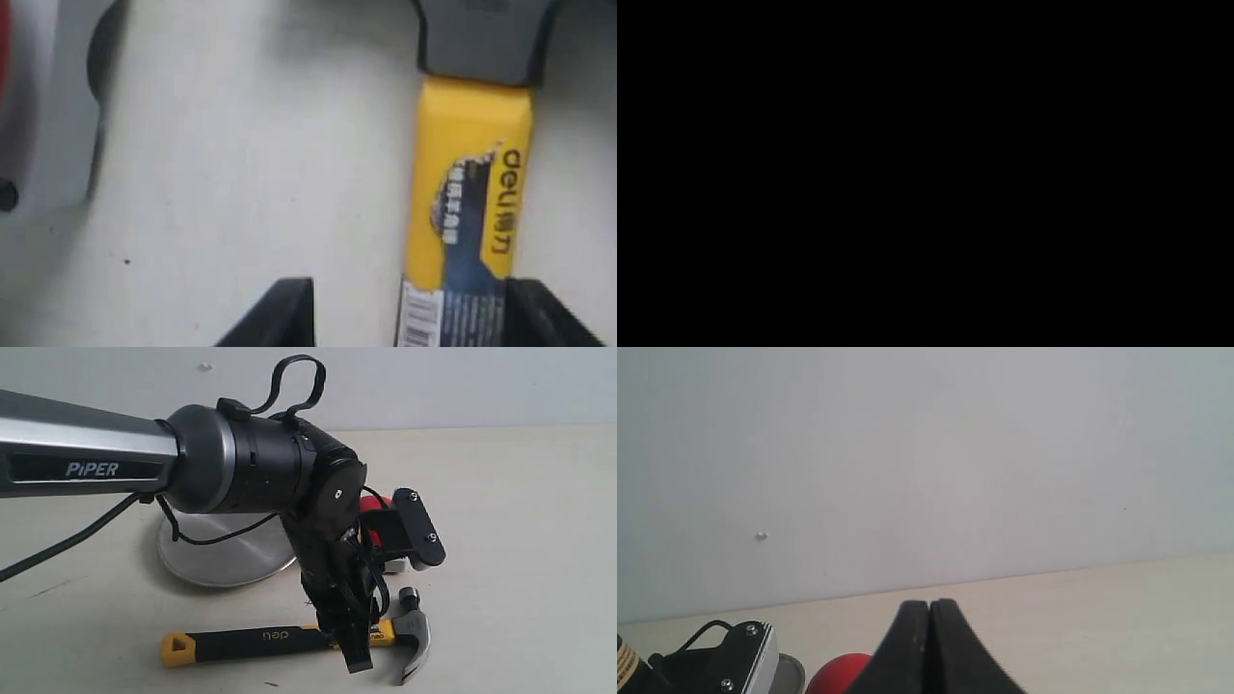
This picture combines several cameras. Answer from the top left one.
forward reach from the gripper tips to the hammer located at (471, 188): 2.0 cm.
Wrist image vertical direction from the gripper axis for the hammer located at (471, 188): Up.
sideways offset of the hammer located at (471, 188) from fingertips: Right 1.2 cm.
